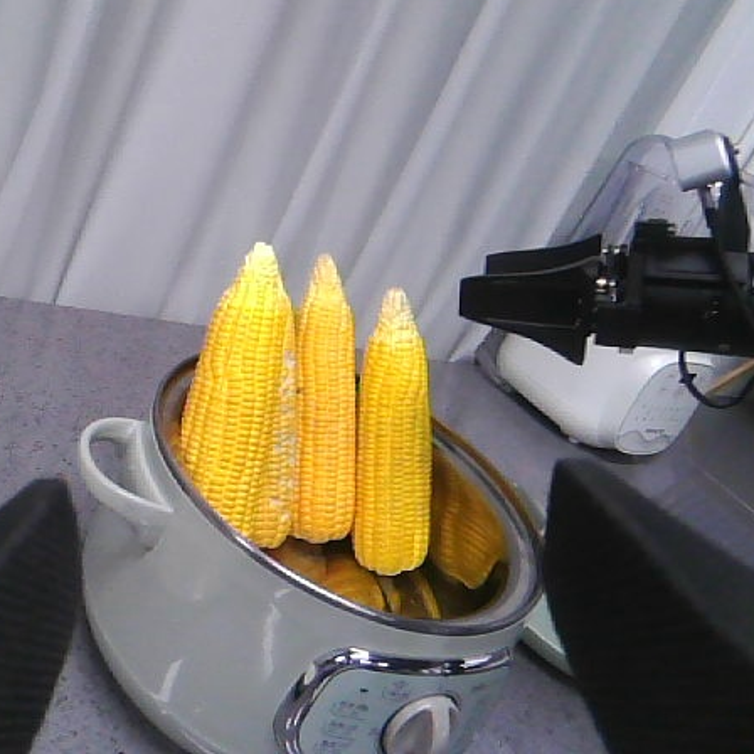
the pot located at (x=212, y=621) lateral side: Left.
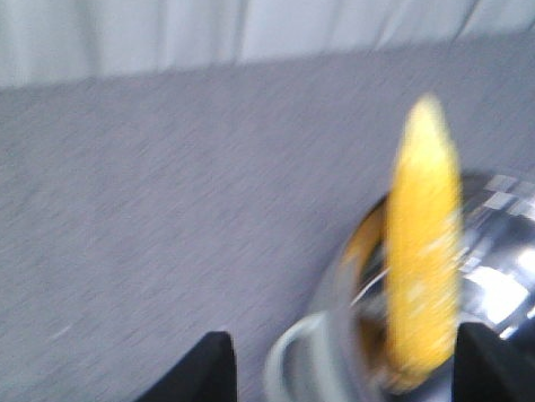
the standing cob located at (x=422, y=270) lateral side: Right.
